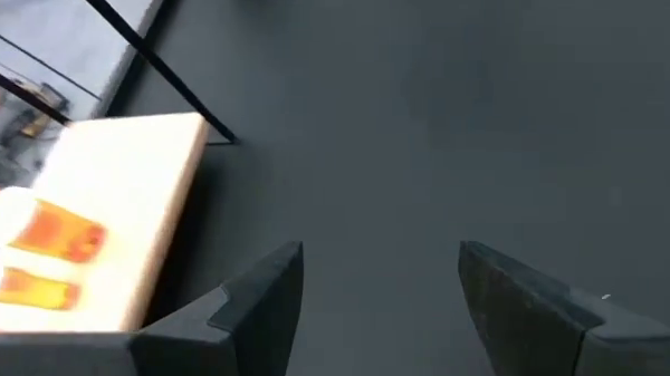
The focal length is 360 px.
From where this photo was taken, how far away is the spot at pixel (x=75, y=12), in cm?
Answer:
approx. 274.3 centimeters
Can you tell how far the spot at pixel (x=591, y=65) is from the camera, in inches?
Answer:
approx. 11.4 inches
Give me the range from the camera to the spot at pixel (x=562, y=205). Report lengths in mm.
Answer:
approx. 249 millimeters
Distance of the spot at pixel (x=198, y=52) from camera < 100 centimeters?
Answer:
yes
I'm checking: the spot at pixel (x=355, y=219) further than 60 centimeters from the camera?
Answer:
no
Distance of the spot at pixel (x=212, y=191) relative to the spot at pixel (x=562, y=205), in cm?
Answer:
approx. 30.6 centimeters
